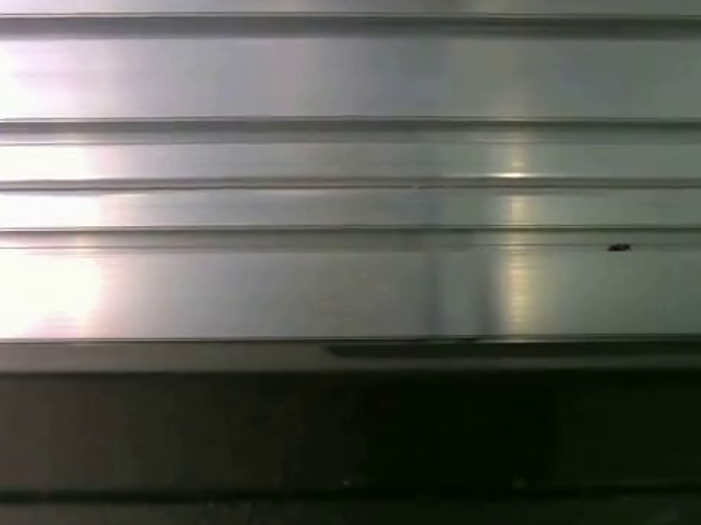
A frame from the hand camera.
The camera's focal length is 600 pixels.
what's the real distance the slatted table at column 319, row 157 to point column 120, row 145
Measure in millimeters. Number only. 74
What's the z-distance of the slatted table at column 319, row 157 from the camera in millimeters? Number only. 224
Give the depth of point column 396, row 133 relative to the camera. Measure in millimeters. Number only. 227
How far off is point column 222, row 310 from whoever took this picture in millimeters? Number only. 222
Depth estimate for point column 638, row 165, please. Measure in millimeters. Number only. 232
